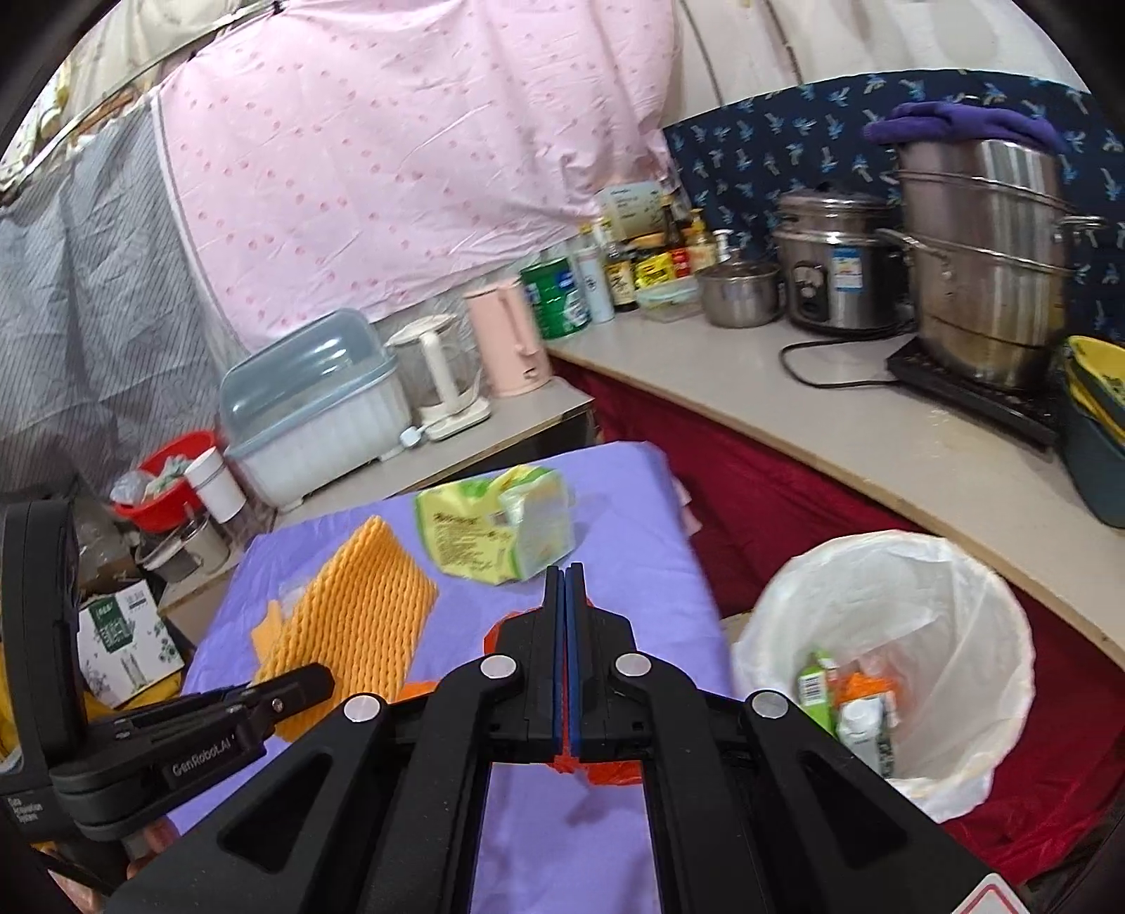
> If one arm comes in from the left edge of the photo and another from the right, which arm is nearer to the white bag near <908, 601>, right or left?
right
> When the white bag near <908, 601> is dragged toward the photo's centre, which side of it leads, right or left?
left
